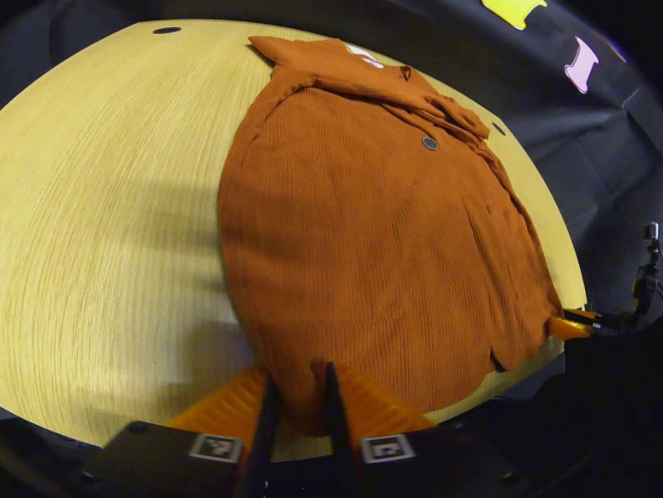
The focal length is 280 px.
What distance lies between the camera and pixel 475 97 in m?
0.577

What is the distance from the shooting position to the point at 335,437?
0.257ft

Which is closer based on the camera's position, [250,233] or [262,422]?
[262,422]

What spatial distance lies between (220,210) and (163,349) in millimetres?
97

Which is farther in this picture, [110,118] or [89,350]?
[110,118]

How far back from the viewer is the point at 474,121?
368mm

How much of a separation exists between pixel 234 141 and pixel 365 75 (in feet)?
0.807

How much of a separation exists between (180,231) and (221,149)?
3.15 inches

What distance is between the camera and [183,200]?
0.145m

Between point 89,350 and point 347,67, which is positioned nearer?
point 89,350

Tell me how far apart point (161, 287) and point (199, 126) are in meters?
0.144

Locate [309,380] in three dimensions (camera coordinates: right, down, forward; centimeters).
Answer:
(-1.0, 7.7, 12.5)

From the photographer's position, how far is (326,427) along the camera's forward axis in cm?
11.4

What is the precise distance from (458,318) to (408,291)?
0.183 feet

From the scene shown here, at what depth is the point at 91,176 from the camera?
4.77 inches

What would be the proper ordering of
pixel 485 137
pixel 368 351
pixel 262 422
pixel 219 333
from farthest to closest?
pixel 485 137
pixel 368 351
pixel 219 333
pixel 262 422

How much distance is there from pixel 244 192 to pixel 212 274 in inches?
2.53

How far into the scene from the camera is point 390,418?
8.2 cm

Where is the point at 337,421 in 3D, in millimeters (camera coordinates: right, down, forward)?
(4, 74, 84)

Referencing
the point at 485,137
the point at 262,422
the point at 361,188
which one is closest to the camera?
the point at 262,422

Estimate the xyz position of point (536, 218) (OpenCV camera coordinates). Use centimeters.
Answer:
(37.3, -6.5, 38.8)

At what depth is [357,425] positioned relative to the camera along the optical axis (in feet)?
0.257

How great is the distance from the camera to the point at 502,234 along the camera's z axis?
27.8 cm
